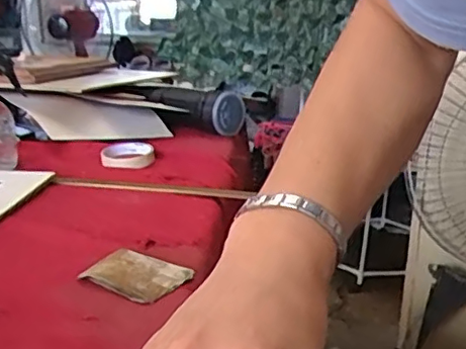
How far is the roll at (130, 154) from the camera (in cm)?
100.4
